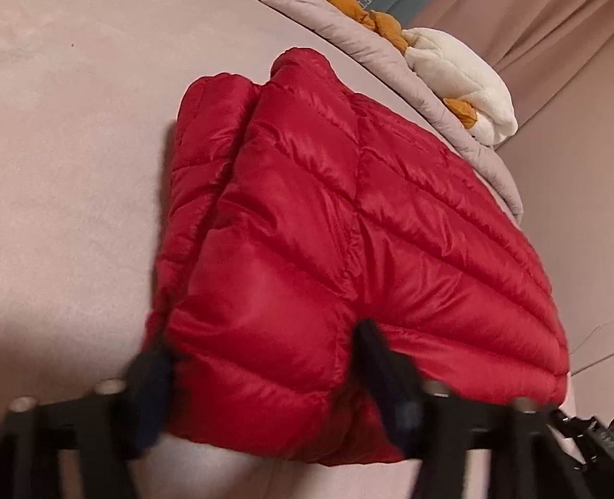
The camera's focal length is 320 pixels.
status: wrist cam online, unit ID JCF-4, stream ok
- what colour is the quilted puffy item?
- deep red
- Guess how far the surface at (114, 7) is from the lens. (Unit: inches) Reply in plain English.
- Looks like 8.3 inches.
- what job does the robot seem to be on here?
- It looks like it's folding or handling a puffy quilted garment.
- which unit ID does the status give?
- JCF-4
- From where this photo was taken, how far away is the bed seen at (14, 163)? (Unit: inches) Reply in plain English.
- The depth is 3.7 inches.
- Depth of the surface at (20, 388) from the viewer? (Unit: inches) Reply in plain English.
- The camera is 2.5 inches from the surface at (20, 388).
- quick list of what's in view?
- folded quilted garment, bed-like surface, plush-looking item, gripper parts
